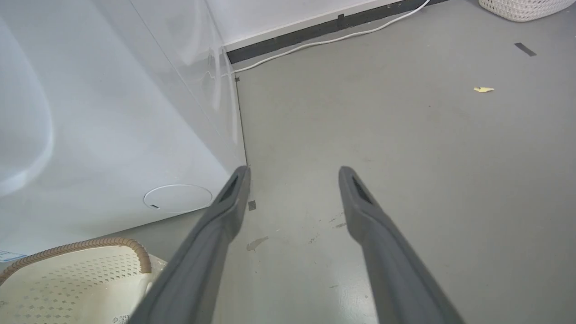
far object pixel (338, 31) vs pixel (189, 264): pixel (338, 31)
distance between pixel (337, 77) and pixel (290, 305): 57.2 cm
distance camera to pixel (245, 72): 74.2 cm
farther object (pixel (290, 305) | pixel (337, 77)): pixel (337, 77)
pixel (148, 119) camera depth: 24.9 cm
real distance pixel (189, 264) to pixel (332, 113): 55.2 cm
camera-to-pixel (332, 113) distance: 57.3 cm
